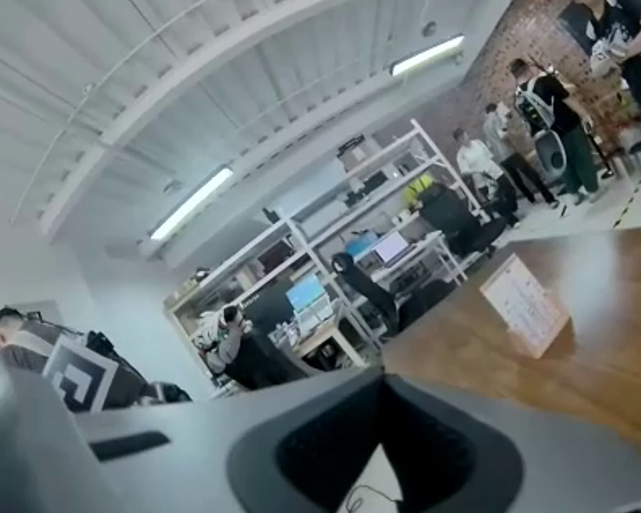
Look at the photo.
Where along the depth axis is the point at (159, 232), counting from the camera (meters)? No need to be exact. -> I'd estimate 2.6 m.
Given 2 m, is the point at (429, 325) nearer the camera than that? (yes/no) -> yes
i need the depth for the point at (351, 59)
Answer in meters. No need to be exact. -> Roughly 2.3 m.
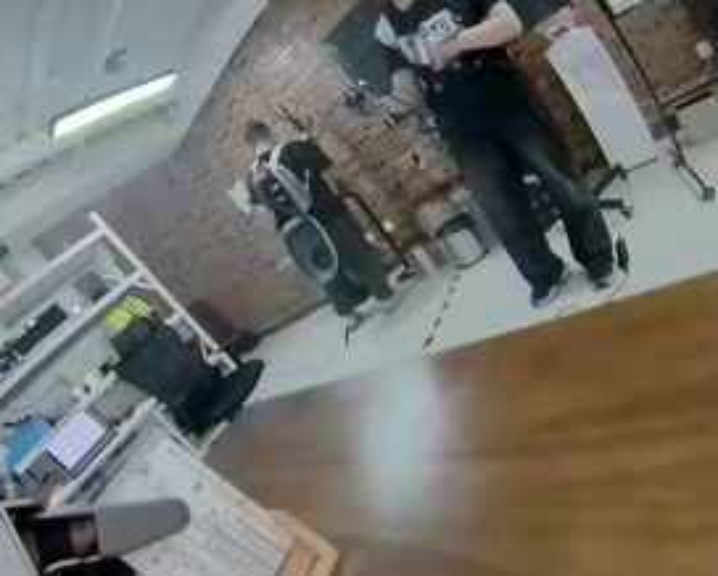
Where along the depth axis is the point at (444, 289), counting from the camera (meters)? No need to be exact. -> I'd estimate 2.7 m.
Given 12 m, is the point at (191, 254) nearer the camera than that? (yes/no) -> yes
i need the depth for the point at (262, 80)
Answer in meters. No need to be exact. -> Roughly 3.4 m.
